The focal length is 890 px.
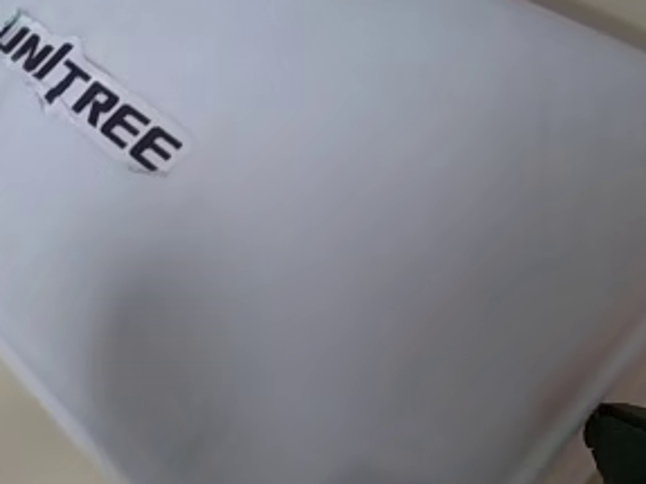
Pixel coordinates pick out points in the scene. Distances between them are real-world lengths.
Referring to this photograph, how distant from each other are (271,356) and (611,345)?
0.040m

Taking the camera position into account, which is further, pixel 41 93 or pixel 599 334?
pixel 41 93

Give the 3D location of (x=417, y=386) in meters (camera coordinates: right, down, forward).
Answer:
(0.010, 0.016, 0.099)

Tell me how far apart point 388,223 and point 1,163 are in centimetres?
7.7

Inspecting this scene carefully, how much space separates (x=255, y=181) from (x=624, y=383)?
0.055m

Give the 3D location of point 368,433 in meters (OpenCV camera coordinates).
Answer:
(0.005, 0.022, 0.101)

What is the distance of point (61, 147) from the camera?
0.147m

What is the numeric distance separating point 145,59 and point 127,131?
1.3 cm

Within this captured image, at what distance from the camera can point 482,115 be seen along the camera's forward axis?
0.115 m

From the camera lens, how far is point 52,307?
13.4cm

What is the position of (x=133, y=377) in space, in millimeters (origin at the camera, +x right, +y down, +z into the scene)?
(-26, 19, 121)

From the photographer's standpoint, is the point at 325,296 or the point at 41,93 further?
the point at 41,93

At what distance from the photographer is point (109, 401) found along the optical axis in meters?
0.121

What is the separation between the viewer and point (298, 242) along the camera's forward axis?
0.117 m

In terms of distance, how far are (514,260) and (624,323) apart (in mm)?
14

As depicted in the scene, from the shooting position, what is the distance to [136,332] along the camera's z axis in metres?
0.124

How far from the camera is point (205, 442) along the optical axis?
0.365 ft

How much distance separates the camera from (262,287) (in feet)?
0.382

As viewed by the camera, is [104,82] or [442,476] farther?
[104,82]

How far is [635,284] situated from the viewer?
10.2cm

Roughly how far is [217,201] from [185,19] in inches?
1.46
